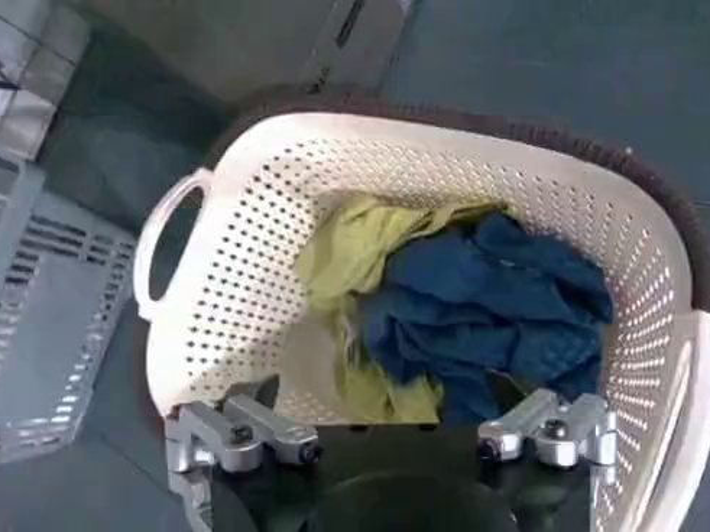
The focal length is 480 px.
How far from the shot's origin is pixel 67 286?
618mm

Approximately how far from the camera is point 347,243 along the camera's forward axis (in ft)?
1.429

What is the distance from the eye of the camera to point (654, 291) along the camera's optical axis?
0.289m

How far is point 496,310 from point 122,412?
0.572m

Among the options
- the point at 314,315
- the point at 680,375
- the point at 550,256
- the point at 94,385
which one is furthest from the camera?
the point at 94,385

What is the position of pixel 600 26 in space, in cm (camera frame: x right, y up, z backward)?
(25.1, 24.4, -48.1)

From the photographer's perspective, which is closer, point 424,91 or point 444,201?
point 444,201

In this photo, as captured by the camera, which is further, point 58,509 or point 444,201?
point 58,509

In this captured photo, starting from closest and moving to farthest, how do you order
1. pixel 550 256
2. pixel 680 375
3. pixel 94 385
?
pixel 680 375
pixel 550 256
pixel 94 385

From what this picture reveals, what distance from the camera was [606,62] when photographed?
471mm

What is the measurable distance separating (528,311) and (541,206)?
84 millimetres

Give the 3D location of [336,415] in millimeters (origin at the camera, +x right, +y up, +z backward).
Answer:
(-19, -152, -484)

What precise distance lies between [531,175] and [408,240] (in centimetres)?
14.1

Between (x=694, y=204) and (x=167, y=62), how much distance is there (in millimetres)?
470

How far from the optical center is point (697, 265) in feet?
0.745

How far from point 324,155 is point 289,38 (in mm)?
146

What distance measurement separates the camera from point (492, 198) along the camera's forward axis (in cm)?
37.1

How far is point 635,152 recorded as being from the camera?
440 mm

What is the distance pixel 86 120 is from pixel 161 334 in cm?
66.4

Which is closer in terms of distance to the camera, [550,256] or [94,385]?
[550,256]

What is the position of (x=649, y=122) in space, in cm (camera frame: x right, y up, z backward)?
(27.6, 13.4, -43.9)

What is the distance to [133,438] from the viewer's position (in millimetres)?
666

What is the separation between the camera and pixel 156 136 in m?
0.781
